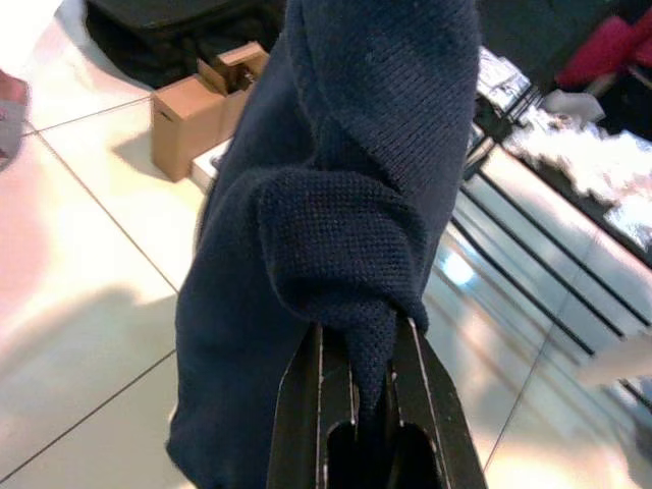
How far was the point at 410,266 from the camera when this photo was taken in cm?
8.0

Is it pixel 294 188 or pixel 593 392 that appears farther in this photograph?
pixel 593 392

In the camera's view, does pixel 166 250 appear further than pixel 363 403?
Yes

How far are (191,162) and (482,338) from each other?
79.0 cm

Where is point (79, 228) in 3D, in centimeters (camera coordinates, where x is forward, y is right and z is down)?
(77.5, -47.2, -2.8)

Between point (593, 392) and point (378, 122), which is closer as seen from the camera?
point (378, 122)

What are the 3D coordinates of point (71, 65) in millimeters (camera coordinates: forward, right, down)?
(919, -579, -400)

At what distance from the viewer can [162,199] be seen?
2.833 ft

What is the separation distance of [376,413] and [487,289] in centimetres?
110.8

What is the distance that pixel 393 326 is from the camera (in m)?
0.076

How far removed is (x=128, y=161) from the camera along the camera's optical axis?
2.865 ft

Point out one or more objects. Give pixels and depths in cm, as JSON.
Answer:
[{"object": "garment", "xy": [346, 195], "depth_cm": 7.7}]

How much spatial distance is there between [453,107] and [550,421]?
1.077 metres

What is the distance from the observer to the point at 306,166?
0.325 ft

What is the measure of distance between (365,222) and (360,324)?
1.9 centimetres

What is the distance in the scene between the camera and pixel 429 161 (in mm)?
88

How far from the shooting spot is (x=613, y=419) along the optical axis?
101.2 centimetres

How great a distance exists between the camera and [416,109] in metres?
0.085
